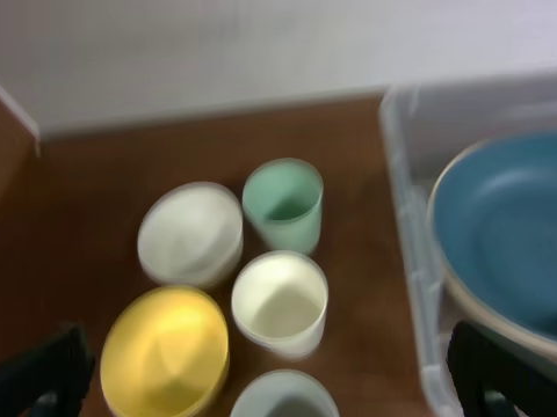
- What's the fingertip-to-target distance if the target is the yellow bowl at (165, 351)? Reply in plain English.
- Distance from the claw tips to the yellow bowl at (165, 351) is estimated at 32.4 centimeters.
- How much does the wrist need to advance for the fingertips to be even with the blue bowl at (536, 203)? Reply in plain English.
- Measured along the approach axis, the fingertips are short of the blue bowl at (536, 203) by 25.8 centimeters.
- From the wrist camera, does the blue bowl at (536, 203) show up left or right of the gripper? Reply in plain English.
- To bring the tool in line with the blue bowl at (536, 203), nudge it right.
